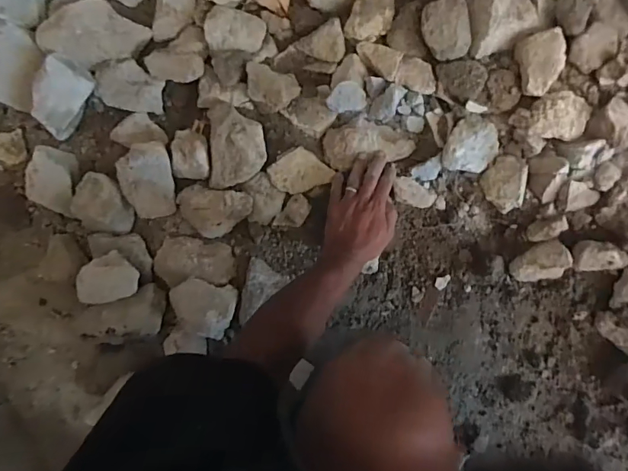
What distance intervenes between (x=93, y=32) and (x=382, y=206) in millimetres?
519

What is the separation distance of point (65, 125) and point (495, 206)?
0.660 m

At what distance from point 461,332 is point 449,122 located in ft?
1.012

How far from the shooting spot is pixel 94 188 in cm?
67.7

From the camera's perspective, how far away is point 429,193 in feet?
2.121

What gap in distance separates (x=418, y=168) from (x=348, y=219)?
5.21 inches

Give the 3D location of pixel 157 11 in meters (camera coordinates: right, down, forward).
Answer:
(-0.245, -0.351, 0.701)

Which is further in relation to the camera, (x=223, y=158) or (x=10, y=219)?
(x=10, y=219)

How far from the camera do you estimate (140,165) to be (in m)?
0.662

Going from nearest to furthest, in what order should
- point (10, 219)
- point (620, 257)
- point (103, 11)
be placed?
point (620, 257)
point (103, 11)
point (10, 219)

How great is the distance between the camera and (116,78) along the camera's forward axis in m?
0.692

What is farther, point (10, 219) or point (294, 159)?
point (10, 219)

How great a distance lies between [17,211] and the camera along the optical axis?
2.505ft

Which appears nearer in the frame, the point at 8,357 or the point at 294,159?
the point at 294,159

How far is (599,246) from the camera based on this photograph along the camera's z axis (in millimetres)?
567

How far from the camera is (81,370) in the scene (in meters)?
0.728

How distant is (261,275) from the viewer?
0.656 m

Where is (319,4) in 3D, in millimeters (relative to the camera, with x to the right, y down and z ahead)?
(9, -331, 635)

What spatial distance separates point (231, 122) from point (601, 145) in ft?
1.653

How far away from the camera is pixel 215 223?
0.670 m

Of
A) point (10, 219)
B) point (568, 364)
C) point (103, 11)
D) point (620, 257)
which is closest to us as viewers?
point (620, 257)

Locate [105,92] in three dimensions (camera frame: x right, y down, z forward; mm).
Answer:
(-323, -222, 696)

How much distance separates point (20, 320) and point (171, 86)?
450 millimetres
